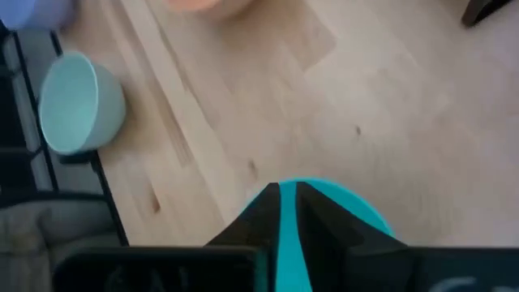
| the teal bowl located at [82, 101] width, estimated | 0.130m |
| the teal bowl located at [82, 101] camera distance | 0.433m |
